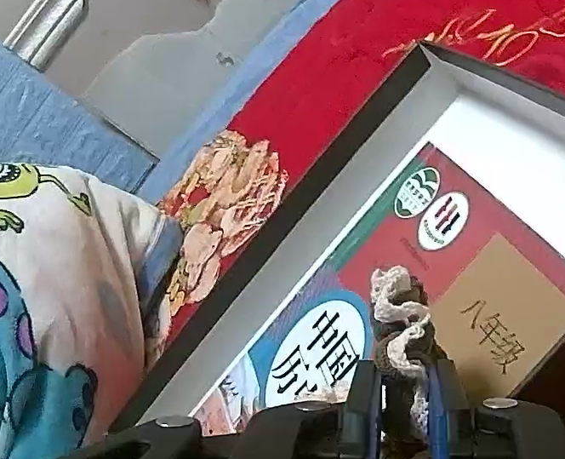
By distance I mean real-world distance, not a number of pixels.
Prompt: How far from the point at <439, 29> is the point at <249, 12>? Roughly is fine. Spell it out.
Response: Eighty centimetres

Prompt: I'd like to know the distance between the point at <288, 259> and the point at <554, 397>. Roughly is fine. Spell it out.
Response: Twenty-three centimetres

Prompt: the point at <158, 374> further than 80 centimetres from cam
(yes/no)
Response: No

Prompt: From where the camera is, is the point at <439, 29> the more distant one compared to the point at <288, 259>? (yes/no)
Response: Yes

Prompt: I'm trying to figure out if the point at <249, 12> or the point at <554, 397> is closer to the camera. Which?
Response: The point at <554, 397>

Prompt: What's the camera depth reading for the point at <189, 66>? Roughly is fine. Spell it out.
Response: One hundred eighteen centimetres

Prompt: How much is the distance from the point at <493, 197> to the point at <158, 374>? Roughly is fine. Spell it out.
Response: Twenty-four centimetres

